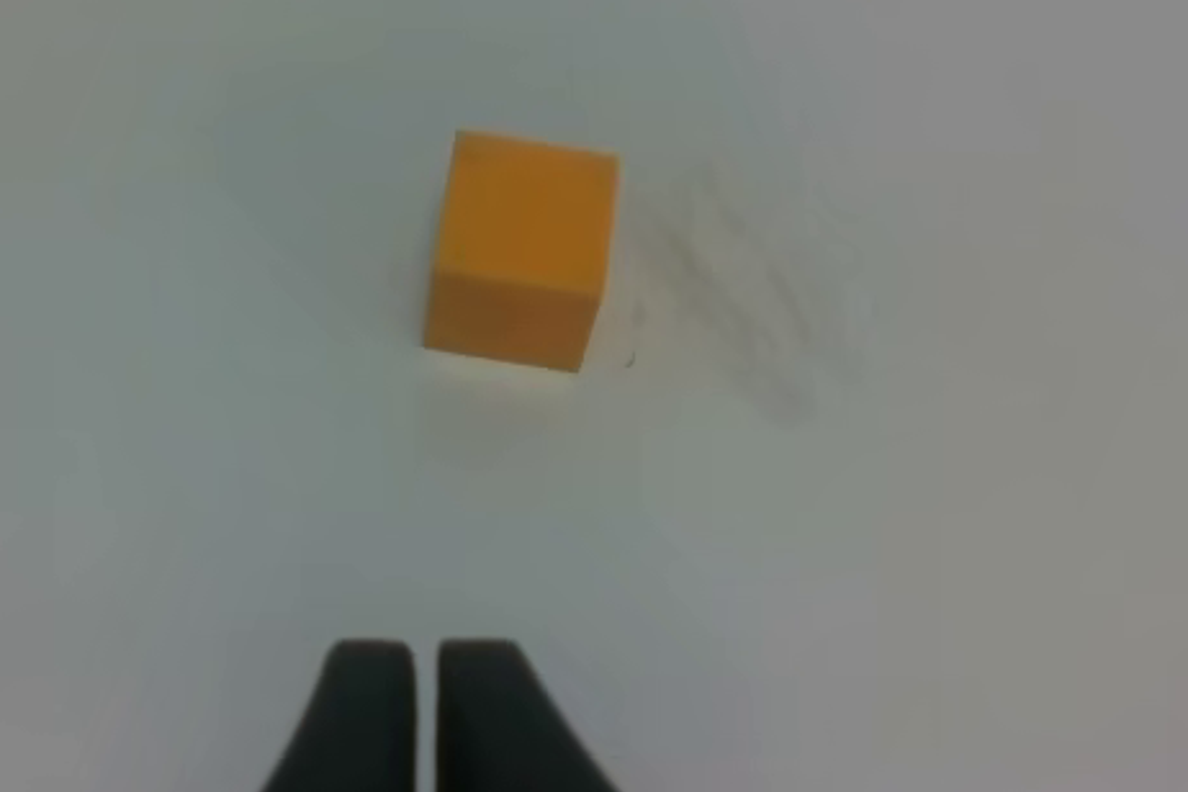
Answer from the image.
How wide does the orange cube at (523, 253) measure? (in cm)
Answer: Looks like 3.6 cm.
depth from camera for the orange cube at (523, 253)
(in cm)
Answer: 32.6 cm, roughly.
